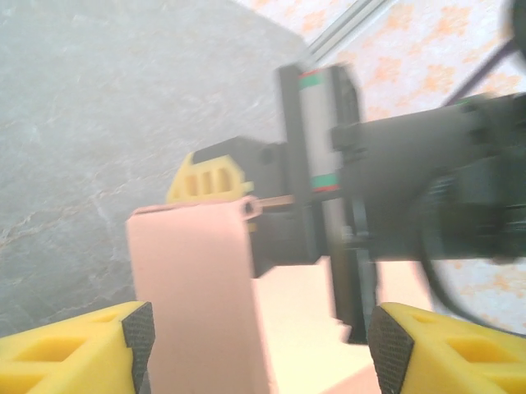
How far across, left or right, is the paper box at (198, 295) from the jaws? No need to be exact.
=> 2 cm to the left
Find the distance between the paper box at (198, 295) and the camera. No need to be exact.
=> around 10 cm
